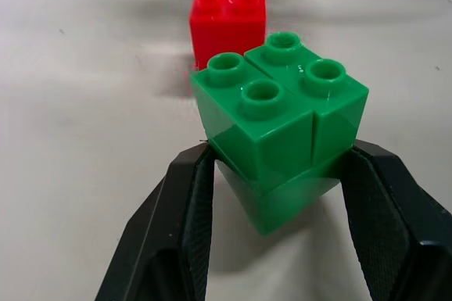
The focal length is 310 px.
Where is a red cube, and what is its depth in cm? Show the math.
Position in the image: (227, 12)
Opposite edges: (189, 23), (265, 23)
Size in the image = 265 - 189 = 76 px
True size: about 3.1 cm
Depth = focal length * true size / size in the image = 310 * 3.1 / 76 = 12.6 cm
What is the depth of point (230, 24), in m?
0.128
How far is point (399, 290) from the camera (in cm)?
6.3
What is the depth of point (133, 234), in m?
0.063
